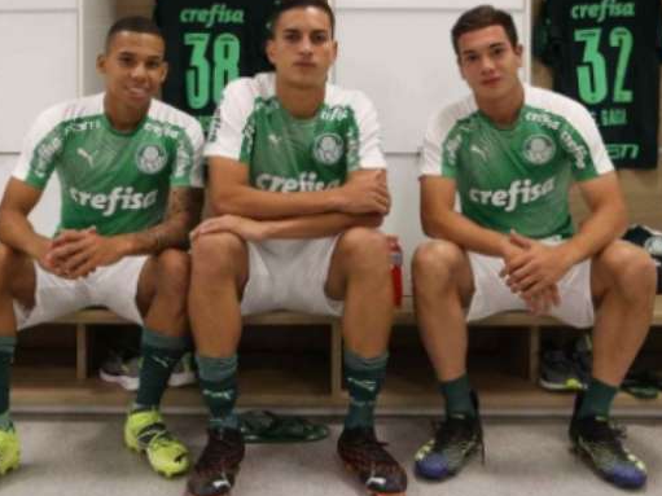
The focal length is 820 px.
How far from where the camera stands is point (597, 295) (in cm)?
211

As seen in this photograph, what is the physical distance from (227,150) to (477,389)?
1.06 metres

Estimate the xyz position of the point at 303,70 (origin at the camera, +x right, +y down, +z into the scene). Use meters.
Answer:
(-0.07, -0.45, 2.08)

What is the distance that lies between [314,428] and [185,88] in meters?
1.48

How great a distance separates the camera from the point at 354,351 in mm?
1974

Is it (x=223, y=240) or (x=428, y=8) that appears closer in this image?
(x=223, y=240)

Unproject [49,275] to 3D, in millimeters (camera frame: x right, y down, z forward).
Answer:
(-736, 71, 2144)

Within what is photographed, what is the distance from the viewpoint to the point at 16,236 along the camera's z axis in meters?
2.04

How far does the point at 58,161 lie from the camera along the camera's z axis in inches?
87.3

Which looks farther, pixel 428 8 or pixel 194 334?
pixel 428 8

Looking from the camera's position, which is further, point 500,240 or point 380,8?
point 380,8

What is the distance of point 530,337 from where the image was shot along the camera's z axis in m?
2.54

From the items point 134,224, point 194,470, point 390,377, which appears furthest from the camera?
point 390,377

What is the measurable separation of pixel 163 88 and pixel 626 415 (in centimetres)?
200

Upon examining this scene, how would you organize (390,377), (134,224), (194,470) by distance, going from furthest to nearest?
(390,377) > (134,224) > (194,470)

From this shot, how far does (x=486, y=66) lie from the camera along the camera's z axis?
6.91ft

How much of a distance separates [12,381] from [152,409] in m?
0.68

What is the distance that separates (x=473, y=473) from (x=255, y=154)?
99 cm

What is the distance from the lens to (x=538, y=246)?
79.0 inches

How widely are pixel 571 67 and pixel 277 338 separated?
153 centimetres

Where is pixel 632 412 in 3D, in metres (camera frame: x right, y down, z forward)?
(0.90, 0.49, 2.46)

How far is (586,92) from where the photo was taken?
10.4ft

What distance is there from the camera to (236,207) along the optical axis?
2.06 meters
